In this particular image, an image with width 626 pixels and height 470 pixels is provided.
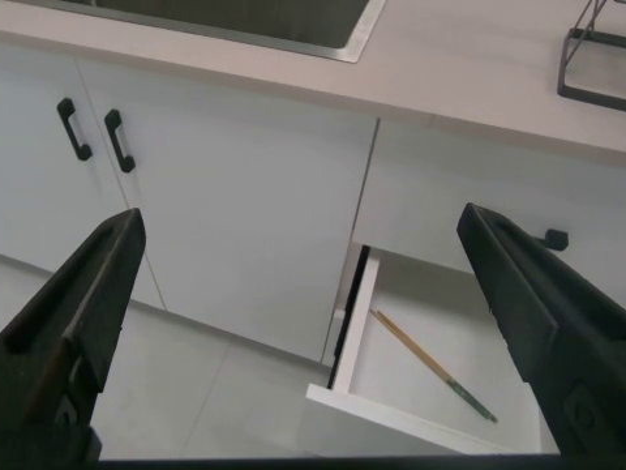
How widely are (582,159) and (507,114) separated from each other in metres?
0.083

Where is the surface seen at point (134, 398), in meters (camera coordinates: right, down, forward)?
(-0.406, 0.372, 0.920)

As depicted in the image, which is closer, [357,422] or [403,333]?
[357,422]

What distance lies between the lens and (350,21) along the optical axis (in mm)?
535

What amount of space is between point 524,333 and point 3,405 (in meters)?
0.104

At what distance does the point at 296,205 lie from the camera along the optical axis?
589 millimetres

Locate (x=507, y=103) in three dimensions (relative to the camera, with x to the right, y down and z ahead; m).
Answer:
(0.196, -0.134, 0.453)

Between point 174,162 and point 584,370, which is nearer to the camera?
point 584,370

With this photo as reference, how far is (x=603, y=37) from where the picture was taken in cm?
52.4

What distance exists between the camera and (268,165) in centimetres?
54.7

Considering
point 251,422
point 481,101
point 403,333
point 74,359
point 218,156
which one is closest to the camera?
point 74,359

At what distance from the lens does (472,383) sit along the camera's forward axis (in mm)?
684

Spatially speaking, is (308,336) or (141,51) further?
(308,336)

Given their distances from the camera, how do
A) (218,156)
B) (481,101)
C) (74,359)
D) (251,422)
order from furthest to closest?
1. (251,422)
2. (218,156)
3. (481,101)
4. (74,359)

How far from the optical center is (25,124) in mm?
610

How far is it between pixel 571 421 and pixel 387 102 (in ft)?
1.264

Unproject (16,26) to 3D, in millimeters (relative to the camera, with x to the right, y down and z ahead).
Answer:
(-359, -252, 477)

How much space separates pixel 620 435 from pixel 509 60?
1.768 feet

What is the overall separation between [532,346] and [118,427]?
1002 mm

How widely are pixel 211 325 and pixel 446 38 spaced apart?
0.716 metres

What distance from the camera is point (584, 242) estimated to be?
512 mm

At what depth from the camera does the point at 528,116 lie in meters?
0.438

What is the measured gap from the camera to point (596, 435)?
0.260 feet
